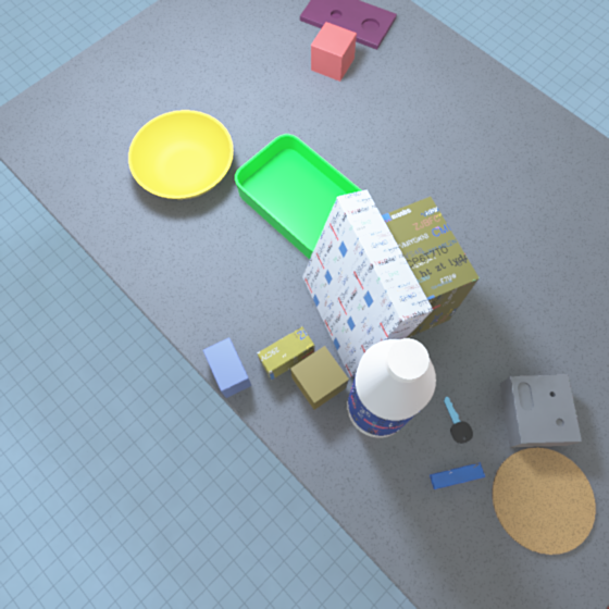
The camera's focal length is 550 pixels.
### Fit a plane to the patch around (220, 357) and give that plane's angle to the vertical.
90 deg

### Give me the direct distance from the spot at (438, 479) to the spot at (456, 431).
2.1 inches

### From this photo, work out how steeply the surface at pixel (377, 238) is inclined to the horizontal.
14 deg

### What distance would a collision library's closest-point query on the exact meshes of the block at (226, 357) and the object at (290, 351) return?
0.7 inches

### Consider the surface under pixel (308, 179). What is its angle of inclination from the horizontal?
0 deg

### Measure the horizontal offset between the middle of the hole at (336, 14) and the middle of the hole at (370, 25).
2.0 inches

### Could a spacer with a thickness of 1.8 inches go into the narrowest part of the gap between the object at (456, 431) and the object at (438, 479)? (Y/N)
N

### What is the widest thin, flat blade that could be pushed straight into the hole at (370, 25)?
1.0 inches

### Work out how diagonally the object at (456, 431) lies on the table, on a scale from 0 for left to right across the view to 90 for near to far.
71 deg

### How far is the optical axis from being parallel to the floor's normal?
21 deg

